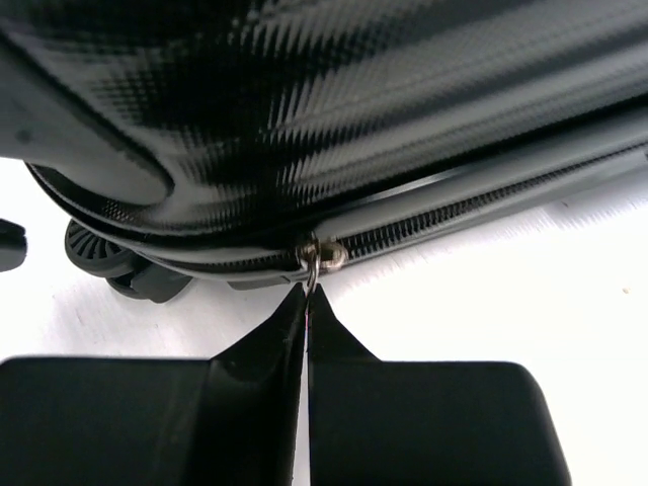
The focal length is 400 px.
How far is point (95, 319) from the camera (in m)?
0.230
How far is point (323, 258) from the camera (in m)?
0.115
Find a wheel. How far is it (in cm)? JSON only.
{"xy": [99, 257], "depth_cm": 18.9}
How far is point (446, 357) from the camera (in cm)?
21.2
